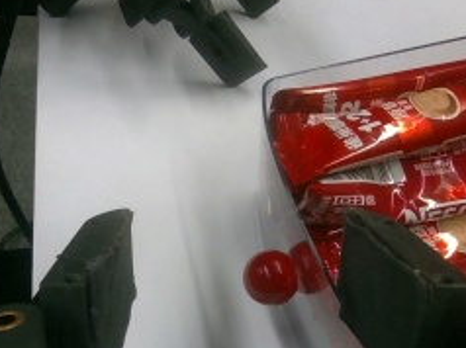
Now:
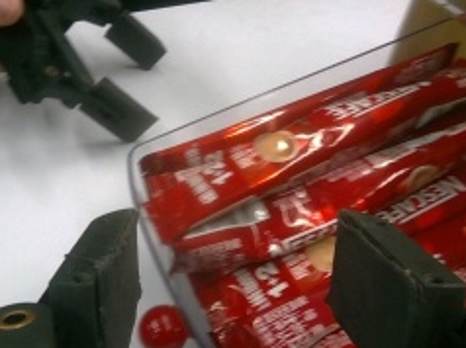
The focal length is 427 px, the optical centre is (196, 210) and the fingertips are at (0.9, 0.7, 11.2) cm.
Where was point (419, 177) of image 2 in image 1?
out of view
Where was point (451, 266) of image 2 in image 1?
out of view
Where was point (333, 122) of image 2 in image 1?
out of view
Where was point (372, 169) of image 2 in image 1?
out of view
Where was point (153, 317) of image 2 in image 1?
[265, 262]
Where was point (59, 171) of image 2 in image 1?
[156, 103]
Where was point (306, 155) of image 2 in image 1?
out of view
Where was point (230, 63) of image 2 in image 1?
[345, 24]
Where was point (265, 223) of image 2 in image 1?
[401, 186]
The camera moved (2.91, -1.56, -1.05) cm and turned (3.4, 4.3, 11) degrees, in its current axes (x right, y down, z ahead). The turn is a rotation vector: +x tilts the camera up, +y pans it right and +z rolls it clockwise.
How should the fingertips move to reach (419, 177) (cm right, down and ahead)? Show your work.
In image 1: out of view, so can't triangulate
Depth by eye ≈ 15.8 cm
Right of the camera = (x − centre x) × depth ÷ focal length = (419 − 196) × 15.8 ÷ 427 = 8.3 cm
Down from the camera = (y − centre y) × depth ÷ focal length = (177 − 210) × 15.8 ÷ 427 = -1.2 cm
Offset = (right, down, depth) − fingertips = (8.3, -1.2, 15.8) − (0.9, 0.7, 11.2) = (7.4, -1.9, 4.6) cm
Would closing now pinch that exact spot? no
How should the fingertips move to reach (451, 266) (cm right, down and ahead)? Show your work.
In image 1: out of view, so can't triangulate
Depth by eye ≈ 13.5 cm
Right of the camera = (x − centre x) × depth ÷ focal length = (451 − 196) × 13.5 ÷ 427 = 8.1 cm
Down from the camera = (y − centre y) × depth ÷ focal length = (266 − 210) × 13.5 ÷ 427 = 1.8 cm
Offset = (right, down, depth) − fingertips = (8.1, 1.8, 13.5) − (0.9, 0.7, 11.2) = (7.2, 1.1, 2.3) cm
Would closing now pinch that exact spot? no
